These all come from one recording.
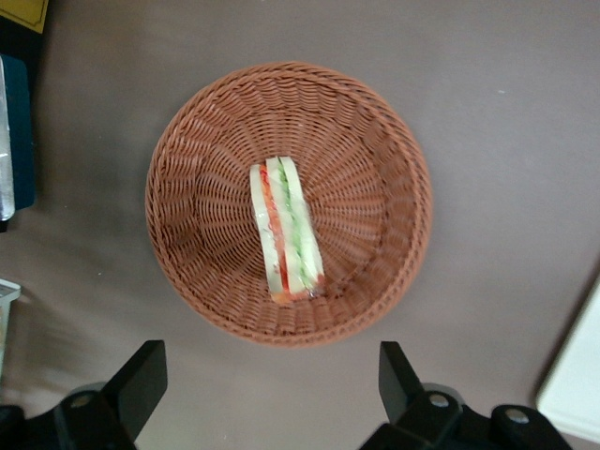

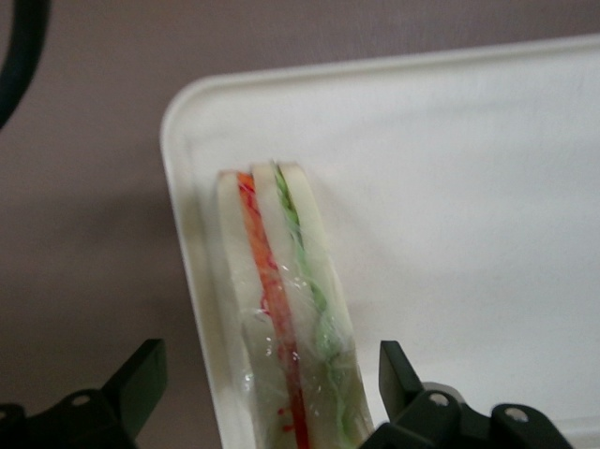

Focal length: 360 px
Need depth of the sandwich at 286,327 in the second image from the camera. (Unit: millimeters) Around 148 mm.
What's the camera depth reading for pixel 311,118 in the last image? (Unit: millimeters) 198 mm.
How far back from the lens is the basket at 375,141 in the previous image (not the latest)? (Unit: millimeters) Around 370 mm.
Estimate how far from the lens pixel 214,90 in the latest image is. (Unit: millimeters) Approximately 193 mm.
